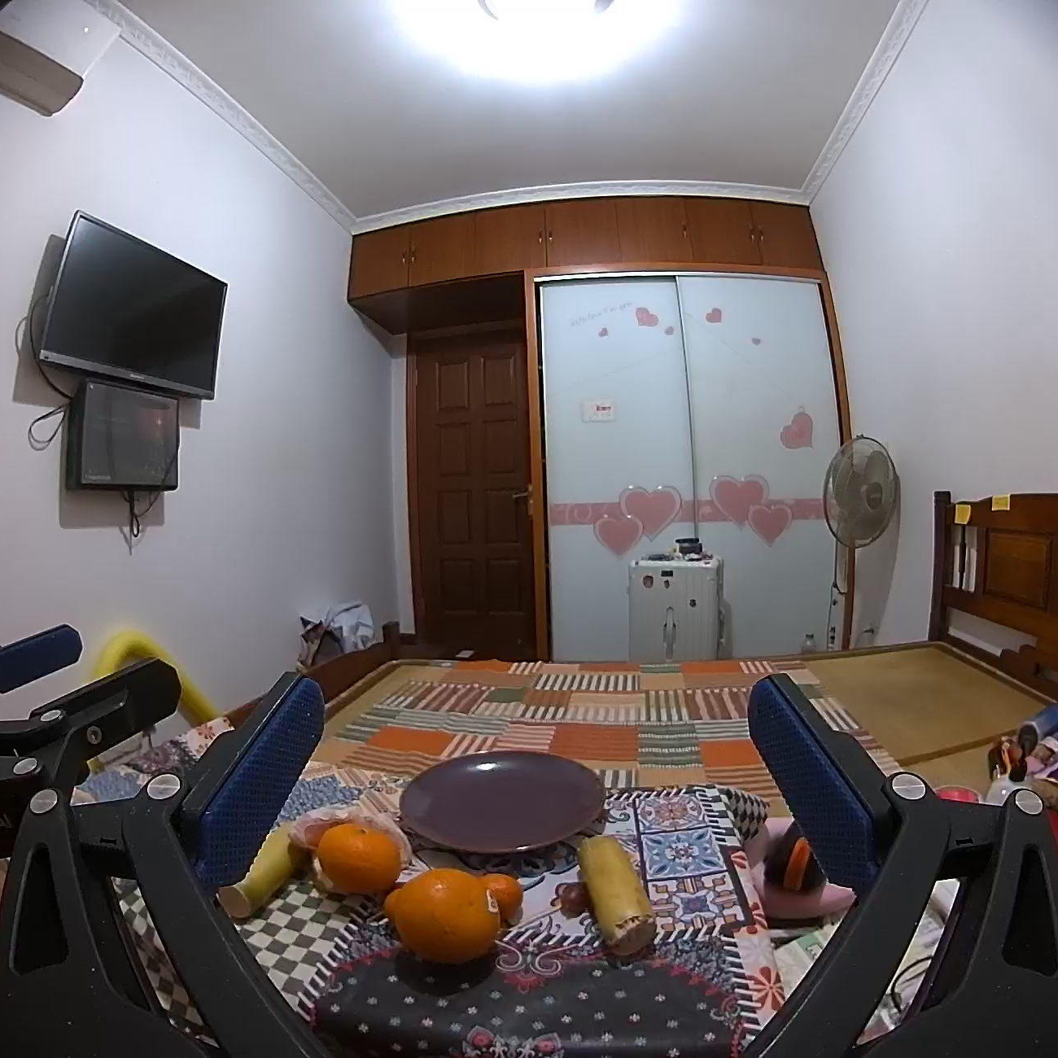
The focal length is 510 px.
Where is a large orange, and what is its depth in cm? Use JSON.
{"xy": [443, 912], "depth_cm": 23.2}
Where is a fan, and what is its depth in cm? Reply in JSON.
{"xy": [859, 494], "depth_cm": 161.1}
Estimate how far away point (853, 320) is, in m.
1.862
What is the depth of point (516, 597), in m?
3.009
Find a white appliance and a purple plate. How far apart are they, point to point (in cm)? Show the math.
White appliance: pixel (673, 592), depth ~ 191.2 cm
Purple plate: pixel (510, 798), depth ~ 45.7 cm
Offset in the image plane ~ 56.9 cm
Depth offset = 191.2 - 45.7 = 145.5 cm
Total distance = sqrt(offset in the image plane**2 + depth offset**2) = sqrt(56.9**2 + 145.5**2) = 156.2 cm
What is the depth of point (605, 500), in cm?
233.5
